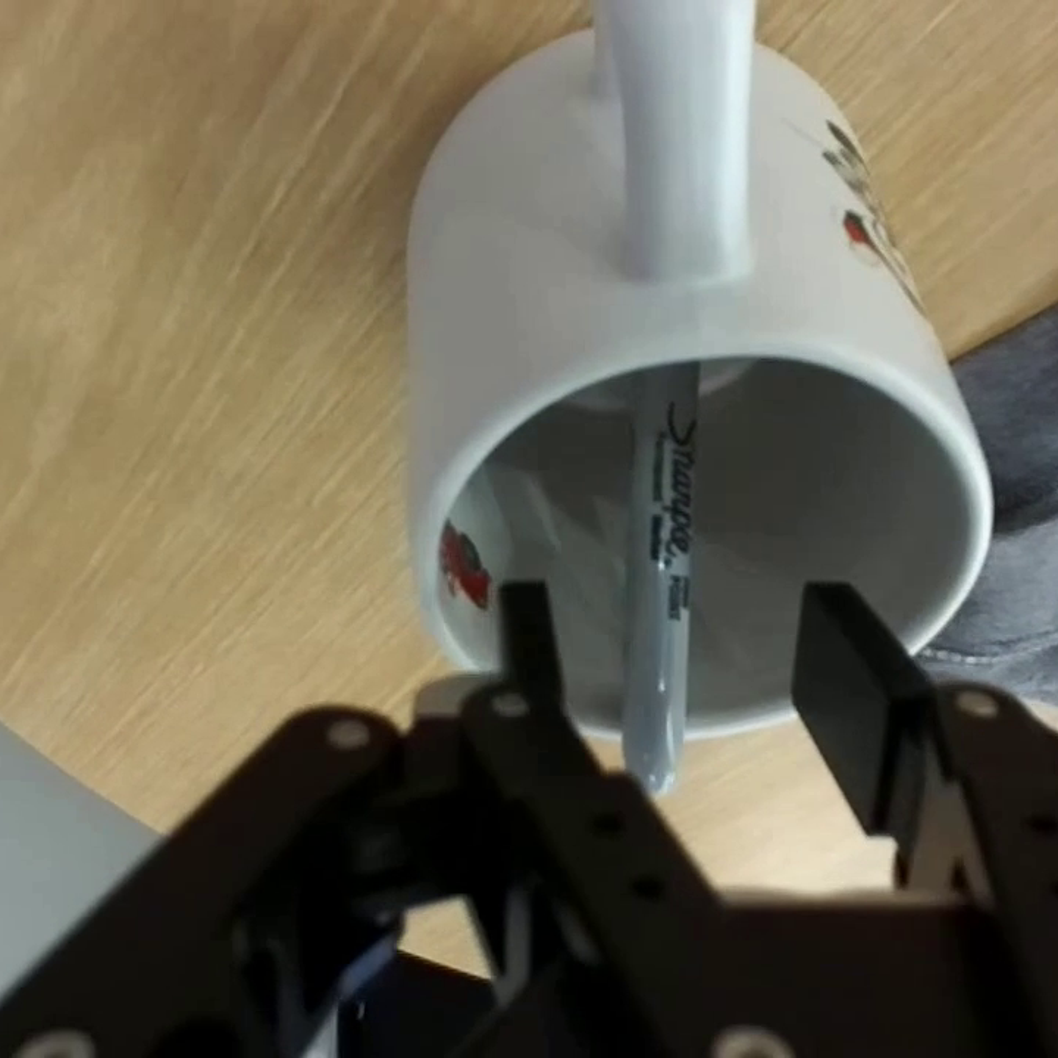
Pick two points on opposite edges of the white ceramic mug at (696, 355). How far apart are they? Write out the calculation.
True span ≈ 8.2 cm
Edges: (411, 473), (904, 271)
Span in the image = √((904 − 411)² + (473 − 271)²) = 533 px
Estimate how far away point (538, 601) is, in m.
0.156
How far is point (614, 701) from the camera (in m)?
0.198
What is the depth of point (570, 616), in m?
0.207
